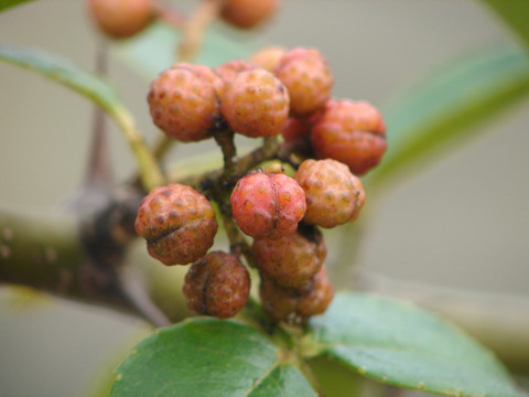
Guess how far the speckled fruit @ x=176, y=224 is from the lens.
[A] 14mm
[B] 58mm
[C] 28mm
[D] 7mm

B

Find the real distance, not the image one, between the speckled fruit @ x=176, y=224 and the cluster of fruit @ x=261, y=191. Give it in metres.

0.006m

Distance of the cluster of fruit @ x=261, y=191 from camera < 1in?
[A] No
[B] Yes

A

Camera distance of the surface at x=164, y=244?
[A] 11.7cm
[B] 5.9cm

B

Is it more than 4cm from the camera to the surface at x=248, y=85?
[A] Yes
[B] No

A

